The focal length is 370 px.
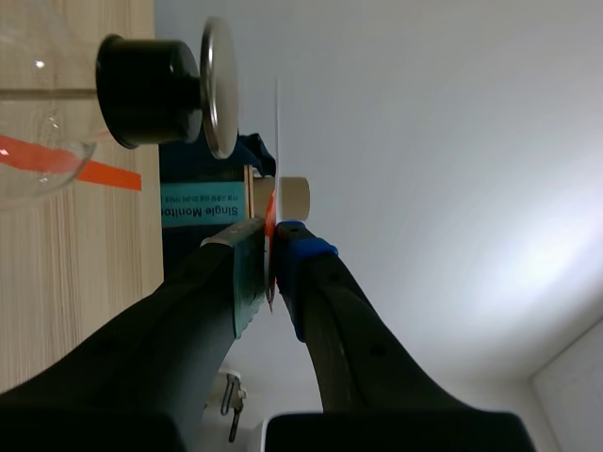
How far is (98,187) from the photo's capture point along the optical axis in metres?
0.331

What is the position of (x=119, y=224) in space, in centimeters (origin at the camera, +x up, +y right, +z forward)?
(-0.1, -18.9, 36.8)

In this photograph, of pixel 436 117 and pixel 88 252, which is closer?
pixel 88 252

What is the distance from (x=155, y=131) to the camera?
12.7cm

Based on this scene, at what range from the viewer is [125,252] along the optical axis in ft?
1.246

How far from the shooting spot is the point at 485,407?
2.305 metres

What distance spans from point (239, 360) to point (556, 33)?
2.013 metres

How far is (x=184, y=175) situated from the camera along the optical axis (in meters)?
0.551

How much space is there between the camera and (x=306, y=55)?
2.749 ft

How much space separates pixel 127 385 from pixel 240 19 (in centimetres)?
86.5

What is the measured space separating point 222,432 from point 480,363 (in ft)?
5.417

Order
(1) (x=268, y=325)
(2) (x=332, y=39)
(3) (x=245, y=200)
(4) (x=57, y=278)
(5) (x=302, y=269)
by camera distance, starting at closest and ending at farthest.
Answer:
(5) (x=302, y=269) < (4) (x=57, y=278) < (3) (x=245, y=200) < (2) (x=332, y=39) < (1) (x=268, y=325)

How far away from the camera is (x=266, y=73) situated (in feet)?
2.848

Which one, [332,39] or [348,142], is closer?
[332,39]

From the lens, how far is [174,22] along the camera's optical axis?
0.781 metres

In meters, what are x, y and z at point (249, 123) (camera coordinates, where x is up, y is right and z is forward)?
(0.263, -0.152, 0.968)

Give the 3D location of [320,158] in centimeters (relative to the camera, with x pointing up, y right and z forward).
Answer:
(18.6, 3.9, 105.4)

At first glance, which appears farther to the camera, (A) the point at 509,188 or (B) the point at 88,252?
(A) the point at 509,188

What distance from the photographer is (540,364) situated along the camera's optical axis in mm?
2199

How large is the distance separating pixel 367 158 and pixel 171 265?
68.6 cm

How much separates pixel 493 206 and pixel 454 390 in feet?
5.435

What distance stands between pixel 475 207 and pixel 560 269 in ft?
1.936

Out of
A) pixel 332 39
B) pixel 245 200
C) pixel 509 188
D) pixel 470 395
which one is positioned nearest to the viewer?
pixel 245 200
